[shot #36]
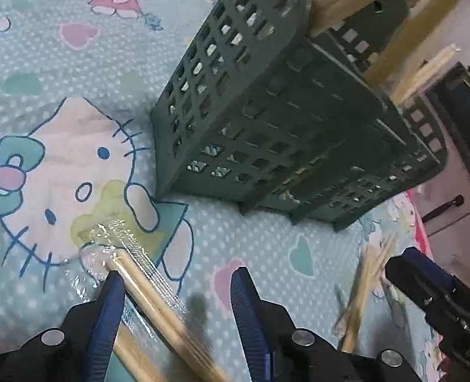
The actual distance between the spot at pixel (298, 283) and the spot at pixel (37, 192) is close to 16.1 centimeters.
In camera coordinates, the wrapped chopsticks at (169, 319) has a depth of 12.6 centimeters.
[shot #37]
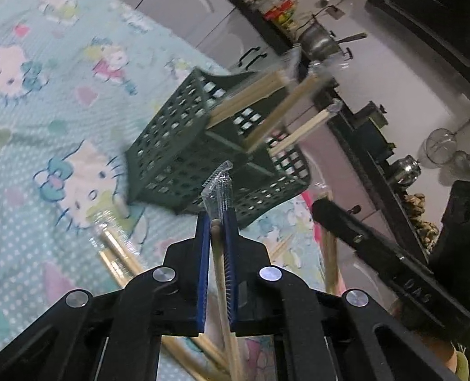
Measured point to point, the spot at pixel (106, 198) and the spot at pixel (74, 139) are 6.6 centimeters apart.
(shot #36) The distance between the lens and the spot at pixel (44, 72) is 14.6 centimeters.
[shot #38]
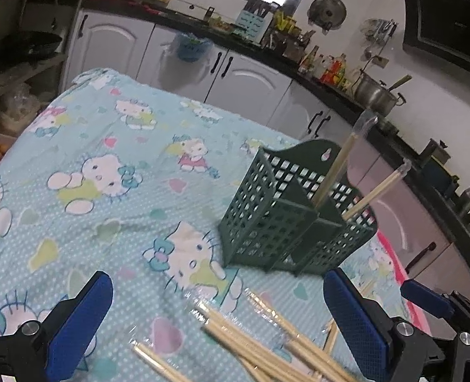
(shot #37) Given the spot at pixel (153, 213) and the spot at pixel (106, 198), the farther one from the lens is the spot at pixel (153, 213).
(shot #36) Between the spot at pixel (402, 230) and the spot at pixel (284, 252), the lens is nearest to the spot at pixel (284, 252).
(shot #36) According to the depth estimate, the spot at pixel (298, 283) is 19.2 centimeters from the camera.
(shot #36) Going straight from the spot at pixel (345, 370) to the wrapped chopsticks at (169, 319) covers 8.4 centimeters.
